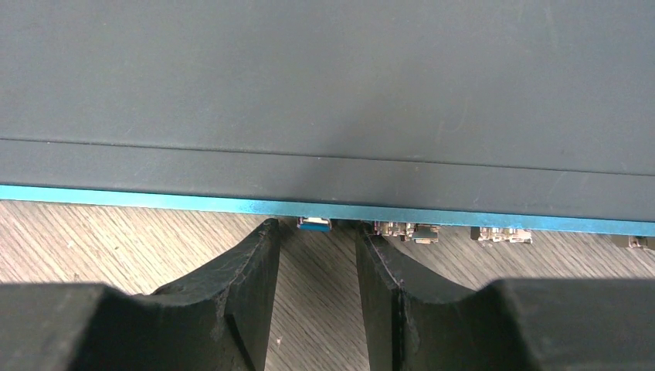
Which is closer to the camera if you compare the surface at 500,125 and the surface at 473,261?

Should be the surface at 500,125.

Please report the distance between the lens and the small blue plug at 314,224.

I'd say 12.2 cm.

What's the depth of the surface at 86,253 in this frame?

Depth: 15.0 cm.

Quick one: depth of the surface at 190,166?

Roughly 11.6 cm.

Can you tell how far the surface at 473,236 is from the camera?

It's roughly 13.5 cm from the lens.

